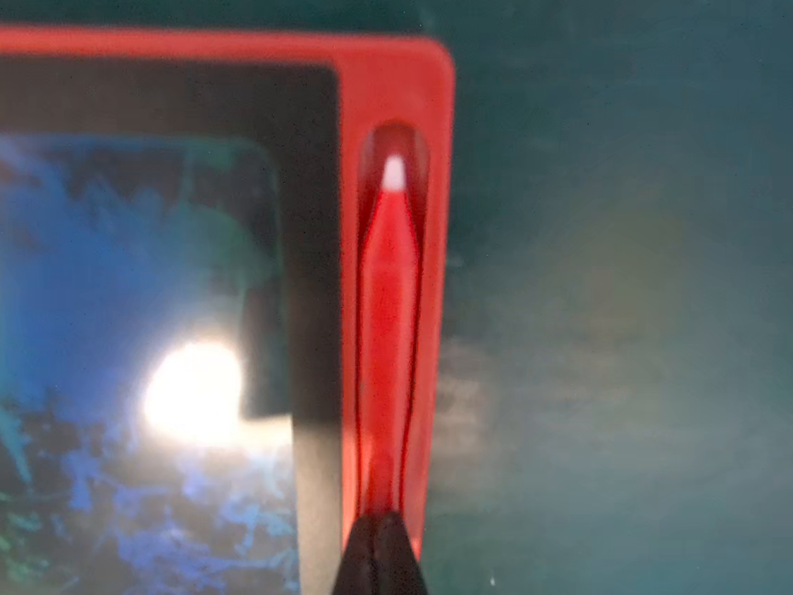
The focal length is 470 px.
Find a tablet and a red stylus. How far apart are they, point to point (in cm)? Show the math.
Tablet: at (25, 239), depth ≈ 7.2 cm
Red stylus: at (387, 300), depth ≈ 7.4 cm
Offset across the image ≈ 5.6 cm
Depth offset = 7.4 - 7.2 = 0.2 cm
Total distance = √(offset across the image² + depth offset²) = √(5.6² + 0.2²) = 5.6 cm
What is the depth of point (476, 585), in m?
0.107
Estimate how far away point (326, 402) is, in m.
0.084
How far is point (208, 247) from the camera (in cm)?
7.3
